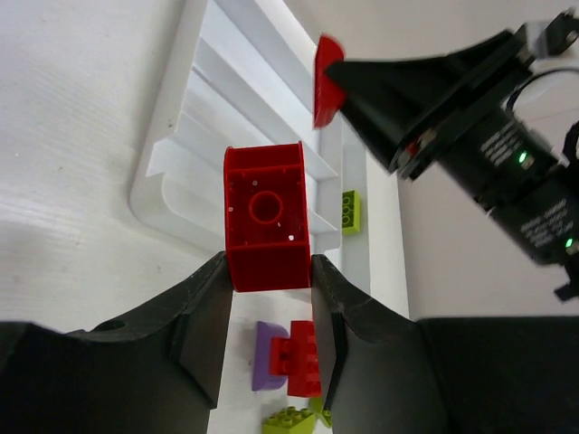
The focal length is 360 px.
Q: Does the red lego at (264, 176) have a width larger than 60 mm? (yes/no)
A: No
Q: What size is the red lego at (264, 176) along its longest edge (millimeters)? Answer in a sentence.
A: The true length of the red lego at (264, 176), not its pixel size, is 58 mm.
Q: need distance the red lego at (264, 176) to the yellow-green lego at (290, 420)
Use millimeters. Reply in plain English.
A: Straight-line distance, the red lego at (264, 176) to the yellow-green lego at (290, 420): 277 mm.
